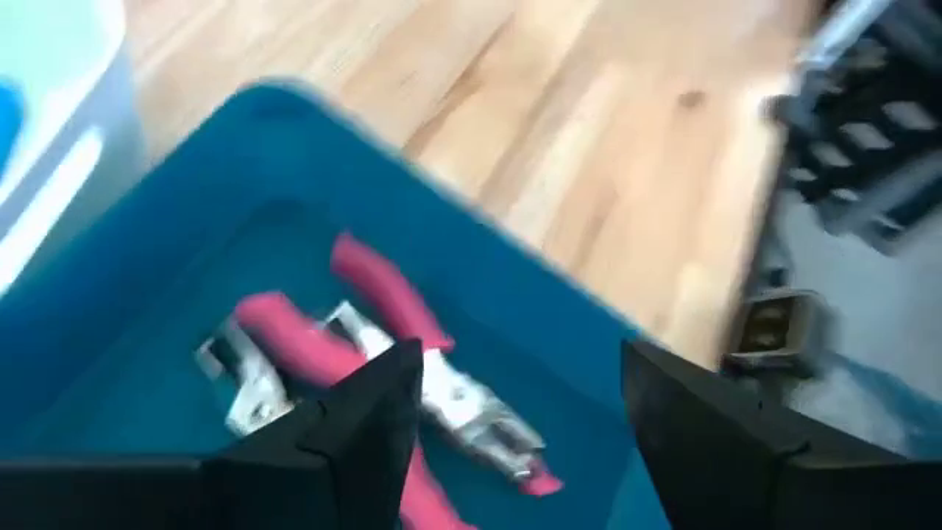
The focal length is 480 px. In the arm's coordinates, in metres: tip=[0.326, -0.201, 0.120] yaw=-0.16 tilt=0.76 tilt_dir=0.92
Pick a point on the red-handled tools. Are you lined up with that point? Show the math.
Red-handled tools: pixel (312, 346)
Where the gripper would land if lowered vertically: (384, 386)
Error right in the picture ≈ -0.036 m
Error up in the picture ≈ 0.013 m
Picture right, in the arm's axes = (cos(yaw), sin(yaw)) = (cos(-0.16), sin(-0.16)) = (0.987, -0.159)
Picture up, in the arm's axes = (-sin(yaw), cos(yaw)) = (0.159, 0.987)
Move = error right * picture right + error up * picture up = -0.036 * (0.987, -0.159) + 0.013 * (0.159, 0.987) = (-0.033, 0.019) m
Target = tip + move = (0.326, -0.201) + (-0.033, 0.019) = (0.293, -0.182) m
Distance to move = sqrt((-0.033)^2 + 0.019^2) = 0.038 m
Lined up (within 0.02 m)? 0.038 >= 0.02, so no
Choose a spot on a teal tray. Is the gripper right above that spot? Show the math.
Teal tray: pixel (162, 280)
Where the gripper would land if lowered vertically: (384, 386)
Error right in the picture ≈ -0.097 m
Error up in the picture ≈ 0.040 m
Picture right, in the arm's axes = (cos(yaw), sin(yaw)) = (cos(-0.16), sin(-0.16)) = (0.987, -0.159)
Picture up, in the arm's axes = (-sin(yaw), cos(yaw)) = (0.159, 0.987)
Move = error right * picture right + error up * picture up = -0.097 * (0.987, -0.159) + 0.040 * (0.159, 0.987) = (-0.089, 0.055) m
Target = tip + move = (0.326, -0.201) + (-0.089, 0.055) = (0.237, -0.146) m
Distance to move = sqrt((-0.089)^2 + 0.055^2) = 0.105 m
Lined up (within 0.02 m)? 0.105 >= 0.02, so no
